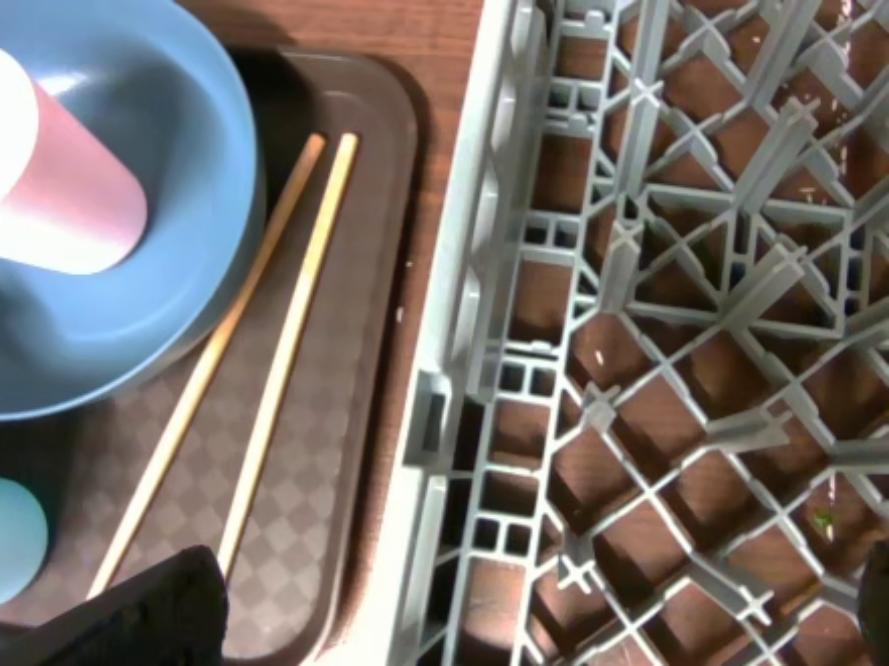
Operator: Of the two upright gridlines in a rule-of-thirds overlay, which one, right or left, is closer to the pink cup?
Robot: Left
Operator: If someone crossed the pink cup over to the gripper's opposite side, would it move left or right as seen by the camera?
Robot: Right
